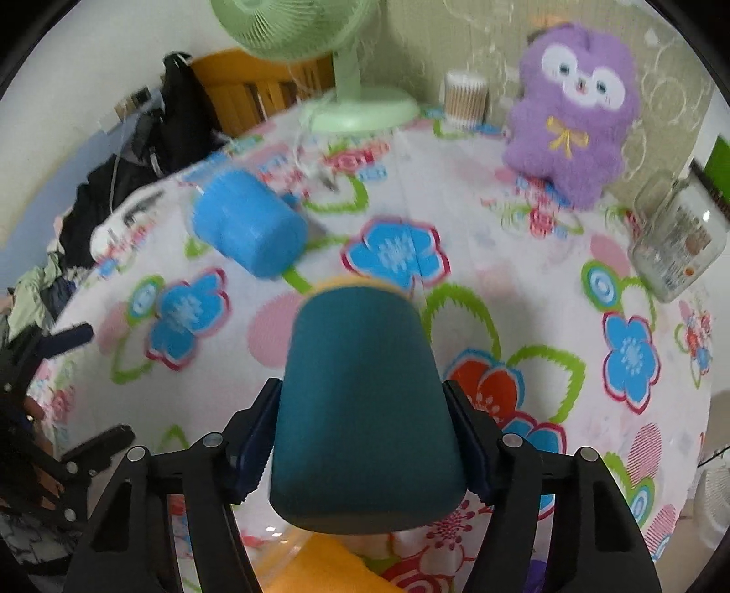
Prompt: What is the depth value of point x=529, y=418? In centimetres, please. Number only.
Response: 14.3

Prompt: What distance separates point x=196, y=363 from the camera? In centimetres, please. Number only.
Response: 17.7

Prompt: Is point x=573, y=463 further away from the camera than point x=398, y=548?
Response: no

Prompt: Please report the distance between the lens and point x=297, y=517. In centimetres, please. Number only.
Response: 6.5

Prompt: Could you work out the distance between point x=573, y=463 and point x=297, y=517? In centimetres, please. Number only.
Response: 8.7

